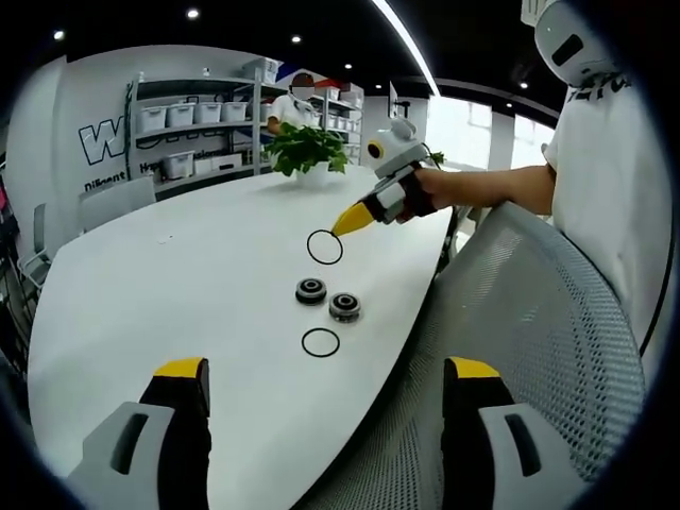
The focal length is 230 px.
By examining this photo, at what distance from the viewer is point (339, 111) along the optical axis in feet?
13.152

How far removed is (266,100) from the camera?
103.84 inches

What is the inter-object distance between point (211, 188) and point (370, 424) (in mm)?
1209

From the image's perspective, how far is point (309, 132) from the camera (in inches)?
32.94

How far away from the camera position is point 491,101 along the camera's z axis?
3401 millimetres

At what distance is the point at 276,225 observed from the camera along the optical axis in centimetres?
56.2

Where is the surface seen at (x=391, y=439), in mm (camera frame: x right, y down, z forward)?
(50, 162, 149)

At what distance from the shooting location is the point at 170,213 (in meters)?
0.665

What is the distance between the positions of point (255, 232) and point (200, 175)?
202.1 centimetres

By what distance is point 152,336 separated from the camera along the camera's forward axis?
0.214 metres

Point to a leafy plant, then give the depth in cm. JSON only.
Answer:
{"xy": [303, 149], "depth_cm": 84.6}

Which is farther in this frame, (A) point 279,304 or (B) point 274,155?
(B) point 274,155

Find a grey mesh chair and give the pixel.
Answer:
(521,319)

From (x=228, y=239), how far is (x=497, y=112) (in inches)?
246.90

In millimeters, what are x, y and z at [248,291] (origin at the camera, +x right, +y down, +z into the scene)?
(-134, 49, 323)

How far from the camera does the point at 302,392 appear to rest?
7.50 inches

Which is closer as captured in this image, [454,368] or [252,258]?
[454,368]

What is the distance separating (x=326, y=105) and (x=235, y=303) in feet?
12.807

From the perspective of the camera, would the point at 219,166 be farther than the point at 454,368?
Yes
